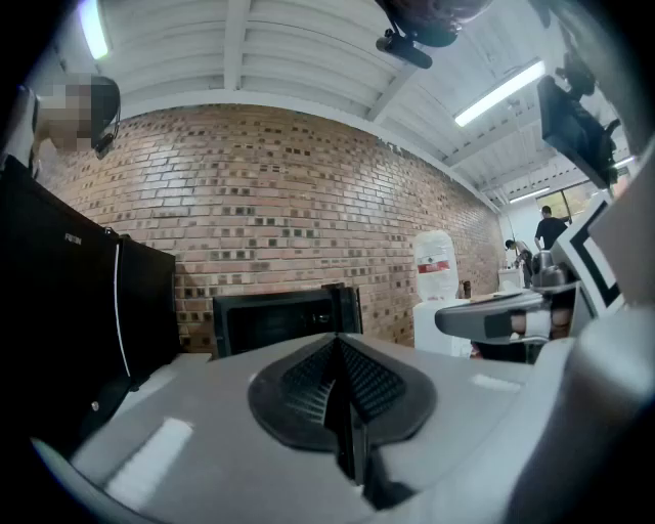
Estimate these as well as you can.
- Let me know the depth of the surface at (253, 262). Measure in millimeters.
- 707 mm
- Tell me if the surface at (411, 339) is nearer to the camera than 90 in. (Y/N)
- Y
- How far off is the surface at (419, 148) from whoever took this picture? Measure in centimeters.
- 147.5 cm
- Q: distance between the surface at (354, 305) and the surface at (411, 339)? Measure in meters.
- 0.930 m
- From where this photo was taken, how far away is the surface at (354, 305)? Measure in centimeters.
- 42.3 cm
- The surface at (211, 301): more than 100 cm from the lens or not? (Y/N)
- N
